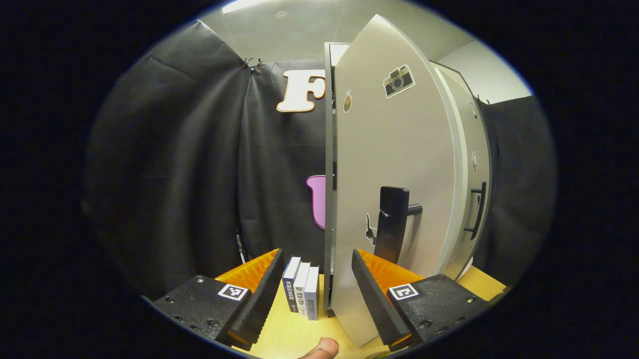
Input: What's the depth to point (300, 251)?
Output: 722 millimeters.
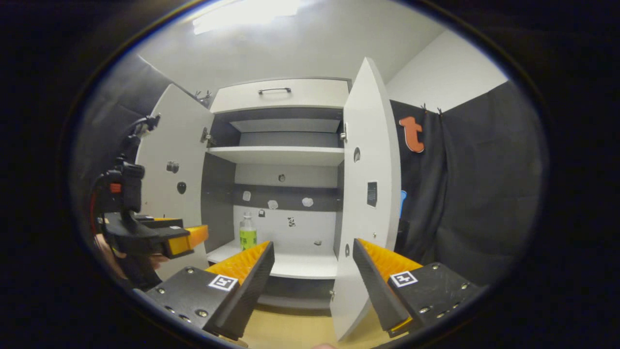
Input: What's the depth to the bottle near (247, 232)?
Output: 460 millimeters.
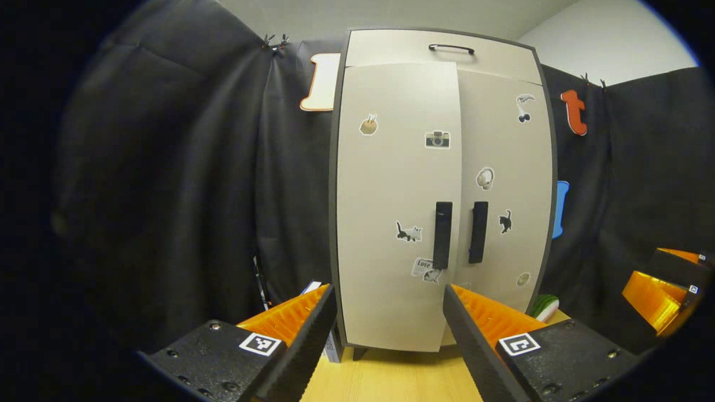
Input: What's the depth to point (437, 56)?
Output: 405 millimeters.
